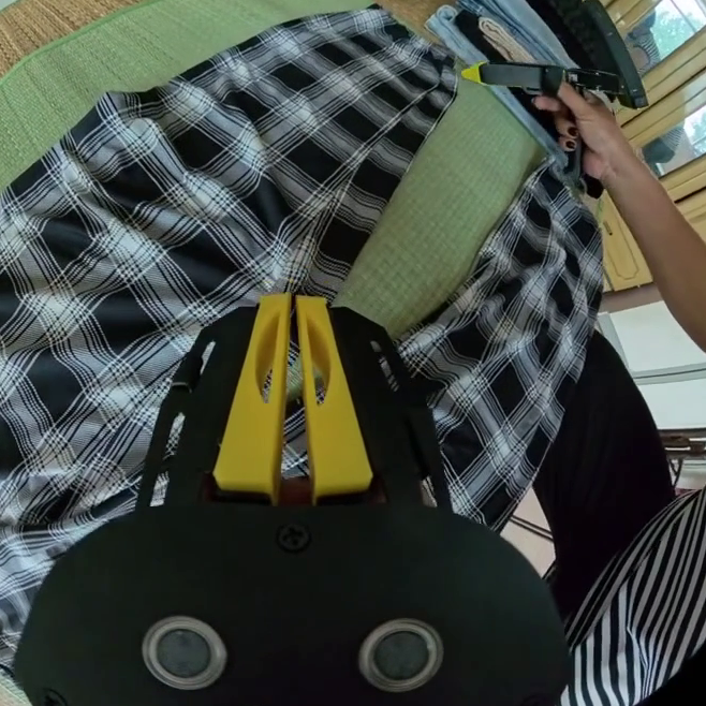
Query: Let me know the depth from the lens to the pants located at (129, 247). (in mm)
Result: 143 mm
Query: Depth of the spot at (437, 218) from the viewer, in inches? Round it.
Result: 9 in
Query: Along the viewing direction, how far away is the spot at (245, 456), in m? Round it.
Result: 0.07 m
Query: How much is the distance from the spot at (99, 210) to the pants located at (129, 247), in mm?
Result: 37 mm
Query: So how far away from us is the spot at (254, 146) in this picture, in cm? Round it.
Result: 18 cm
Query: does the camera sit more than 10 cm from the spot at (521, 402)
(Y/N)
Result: Y
